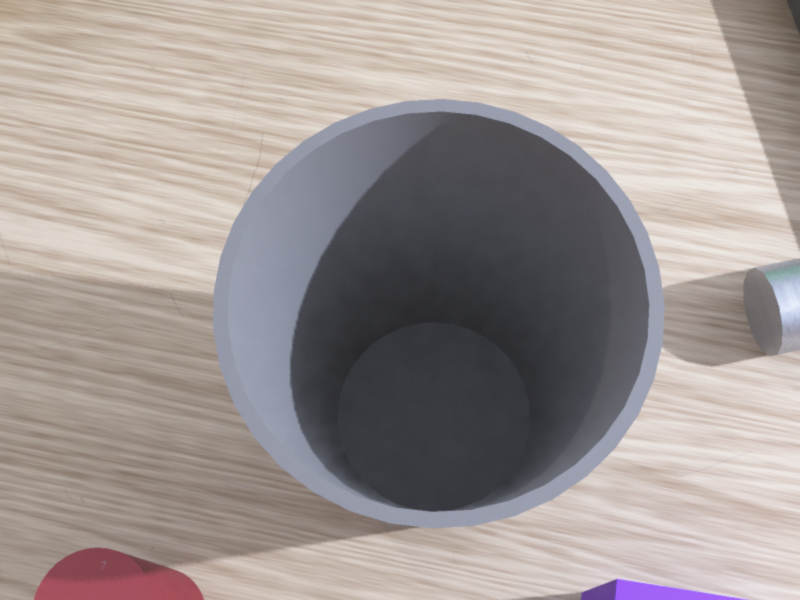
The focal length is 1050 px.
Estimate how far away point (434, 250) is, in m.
0.278
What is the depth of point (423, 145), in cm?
23.4
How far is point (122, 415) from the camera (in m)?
0.317
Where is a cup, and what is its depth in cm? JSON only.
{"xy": [438, 313], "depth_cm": 31.4}
